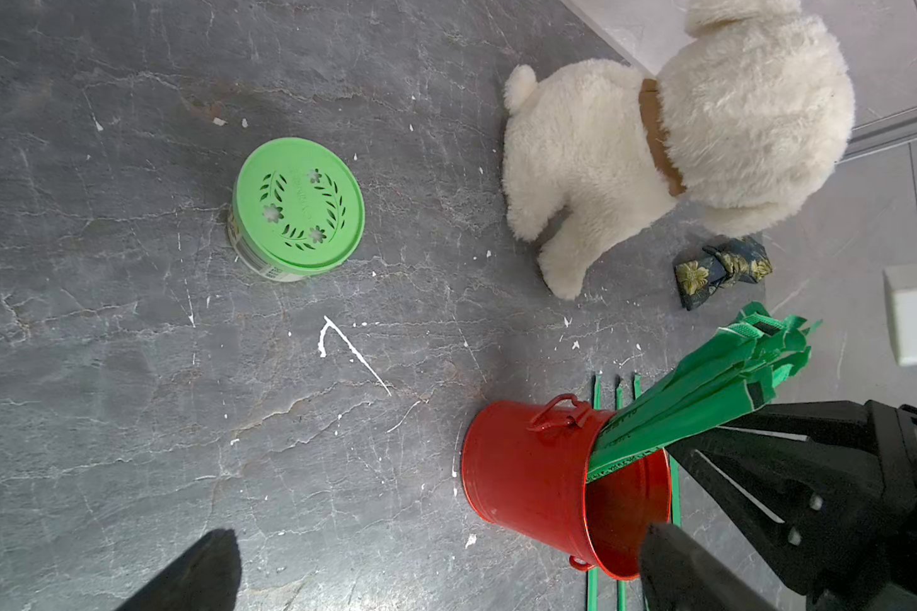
How far is it, along the gripper's heading, from the fingertips to the green-lidded jar, in metres? Return JSON.
Answer:
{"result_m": 0.16}
Where does the cream plush dog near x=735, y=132 sit laterally compared with the fingertips, in metres? Return JSON. Positive means right.
Answer:
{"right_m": 0.19}
Is the gripper more to the left than the green-lidded jar is? Return JSON.
Answer:
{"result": false}
In the camera on the hand, the cream plush dog is how much up or down from the gripper center line, in metres? Return JSON. Positive means up.
Answer:
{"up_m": 0.06}
fingers to the container near x=529, y=445 how far
I need it in metres. Return JSON.
Answer:
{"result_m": 0.19}
What's the z-distance of the cream plush dog from the camera, in metres? Return JSON.
Answer:
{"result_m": 0.27}
Gripper vs the green-lidded jar in the camera picture: move up or move down to point straight at it? Return JSON.
Answer:
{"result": "up"}
